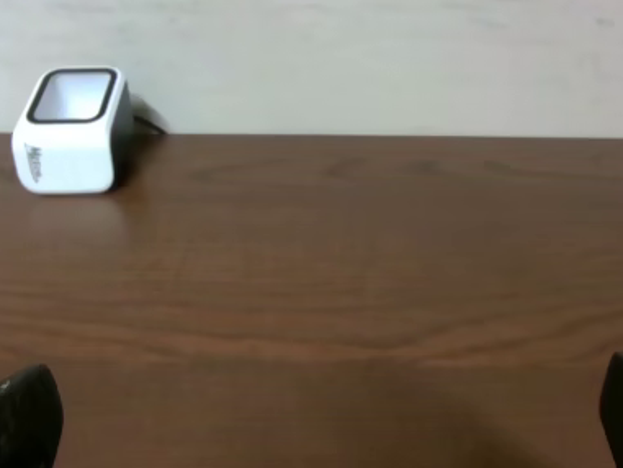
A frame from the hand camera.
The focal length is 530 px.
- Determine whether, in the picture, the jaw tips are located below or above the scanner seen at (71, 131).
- The jaw tips appear below the scanner seen at (71, 131) in the picture.
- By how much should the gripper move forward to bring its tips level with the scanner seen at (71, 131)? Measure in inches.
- Around 15 inches to go.
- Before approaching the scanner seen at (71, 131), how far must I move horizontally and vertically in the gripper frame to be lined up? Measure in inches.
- Move 9 inches to the left and 2 inches down.
